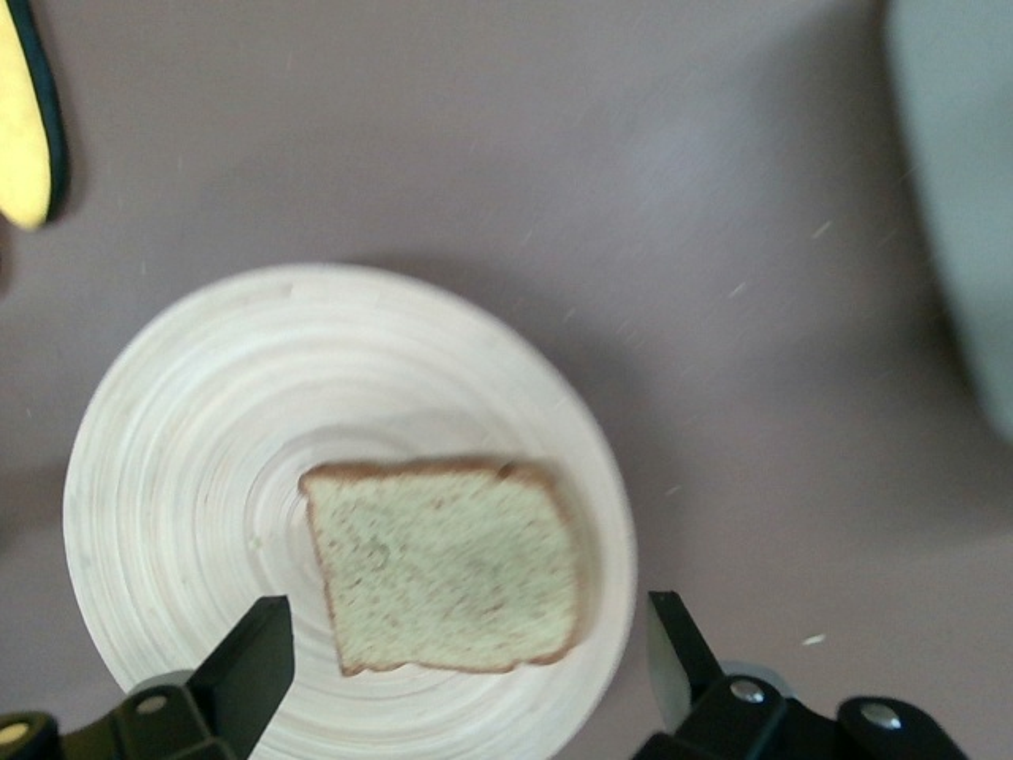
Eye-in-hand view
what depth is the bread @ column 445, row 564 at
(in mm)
About 311 millimetres.
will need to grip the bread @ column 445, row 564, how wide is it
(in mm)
Probably around 137 millimetres.
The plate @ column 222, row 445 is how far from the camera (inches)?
About 13.2 inches.
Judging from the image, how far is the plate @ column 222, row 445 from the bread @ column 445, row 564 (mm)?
About 140 millimetres.
